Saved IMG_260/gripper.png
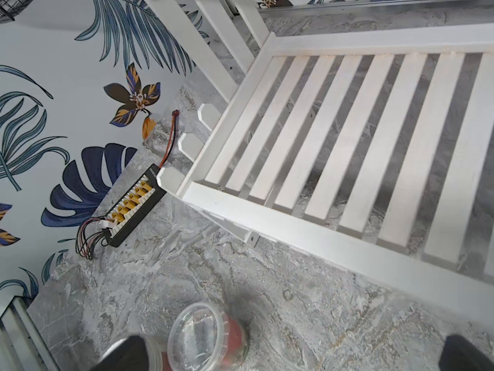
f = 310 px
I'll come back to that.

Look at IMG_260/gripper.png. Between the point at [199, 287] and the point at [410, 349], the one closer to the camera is the point at [410, 349].
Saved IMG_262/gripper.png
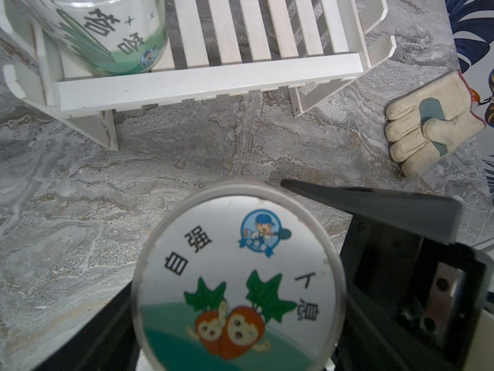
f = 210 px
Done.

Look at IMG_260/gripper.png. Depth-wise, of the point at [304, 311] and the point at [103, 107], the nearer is the point at [304, 311].
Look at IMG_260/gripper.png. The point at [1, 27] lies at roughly 22 in from the camera.
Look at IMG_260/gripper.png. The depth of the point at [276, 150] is 12 in.
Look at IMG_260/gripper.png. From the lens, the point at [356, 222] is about 8 in away.
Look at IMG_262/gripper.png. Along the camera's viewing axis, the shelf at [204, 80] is 7 in out.
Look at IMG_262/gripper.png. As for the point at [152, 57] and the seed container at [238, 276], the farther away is the point at [152, 57].
